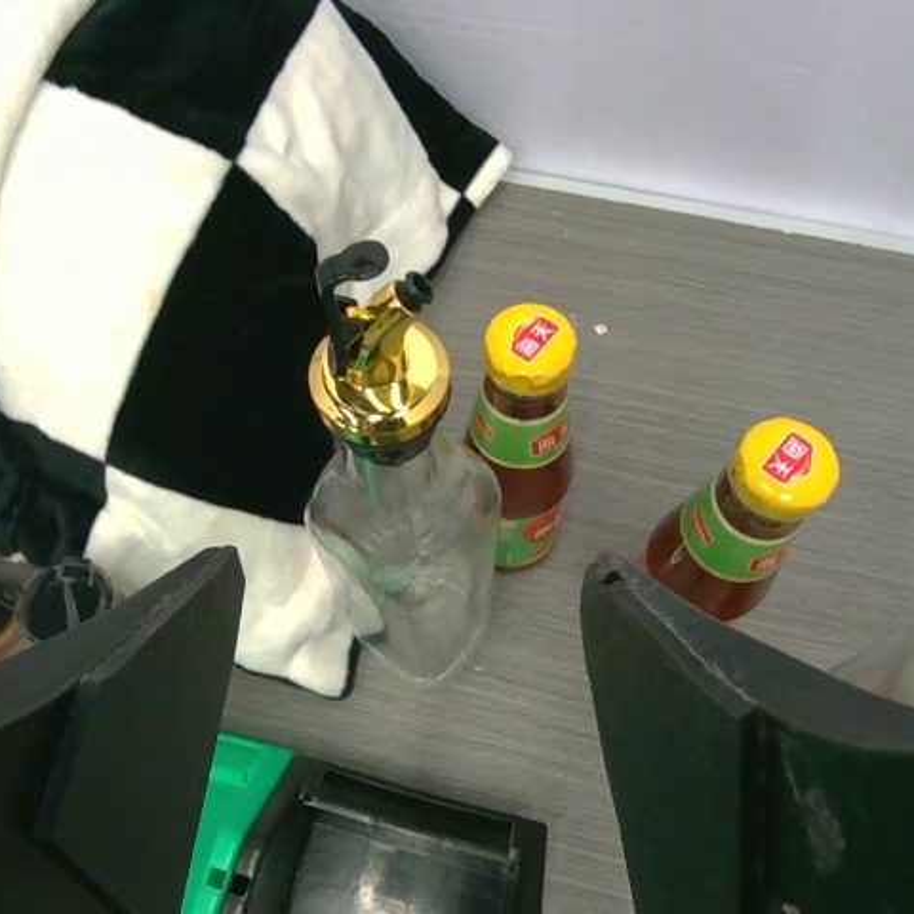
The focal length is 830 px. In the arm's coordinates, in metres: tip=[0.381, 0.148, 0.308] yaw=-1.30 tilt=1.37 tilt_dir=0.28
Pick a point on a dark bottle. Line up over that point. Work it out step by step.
Dark bottle: at (718, 543)
Going straight down, the gripper lands at: (440, 786)
Error right in the picture ≈ 0.107 m
Error up in the picture ≈ 0.063 m
Picture right, in the arm's axes = (cos(yaw), sin(yaw)) = (cos(-1.30), sin(-1.30)) = (0.267, -0.964)
Picture up, in the arm's axes = (-sin(yaw), cos(yaw)) = (0.964, 0.267)
Move = error right × picture right + error up × picture up = 0.107 × (0.267, -0.964) + 0.063 × (0.964, 0.267) = (0.089, -0.086) m
Target = tip + move = (0.381, 0.148) + (0.089, -0.086) = (0.470, 0.062) m
Distance to move = √(0.089² + (-0.086)²) = 0.124 m
Lined up to begin with (within 0.02 m)? 0.124 ≥ 0.02, so no
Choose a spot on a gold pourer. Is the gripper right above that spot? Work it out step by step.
Gold pourer: at (377, 370)
Going straight down, the gripper lands at: (440, 786)
Error right in the picture ≈ -0.007 m
Error up in the picture ≈ 0.057 m
Picture right, in the arm's axes = (cos(yaw), sin(yaw)) = (cos(-1.30), sin(-1.30)) = (0.267, -0.964)
Picture up, in the arm's axes = (-sin(yaw), cos(yaw)) = (0.964, 0.267)
Move = error right × picture right + error up × picture up = -0.007 × (0.267, -0.964) + 0.057 × (0.964, 0.267) = (0.053, 0.022) m
Target = tip + move = (0.381, 0.148) + (0.053, 0.022) = (0.434, 0.170) m
Distance to move = √(0.053² + 0.022²) = 0.057 m
Lined up (within 0.02 m)? 0.057 ≥ 0.02, so no
